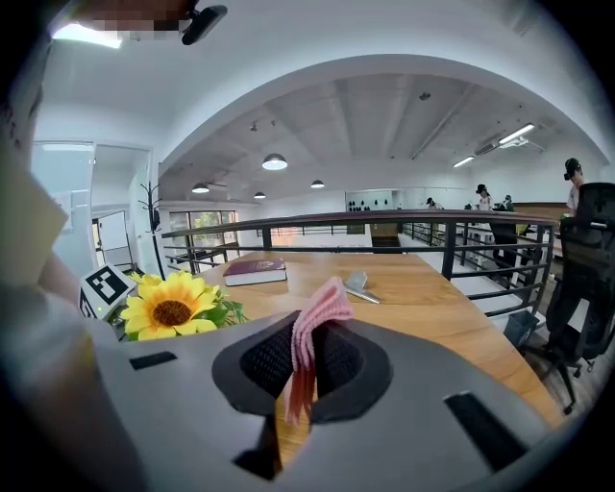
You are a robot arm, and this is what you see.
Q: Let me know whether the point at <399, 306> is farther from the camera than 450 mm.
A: No.
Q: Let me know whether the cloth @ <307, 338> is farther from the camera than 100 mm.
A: No.
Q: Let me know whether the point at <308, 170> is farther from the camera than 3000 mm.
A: Yes.
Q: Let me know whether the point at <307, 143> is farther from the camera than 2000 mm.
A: Yes.
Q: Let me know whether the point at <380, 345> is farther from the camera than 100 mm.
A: No.
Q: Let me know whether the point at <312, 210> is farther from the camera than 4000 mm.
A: Yes.
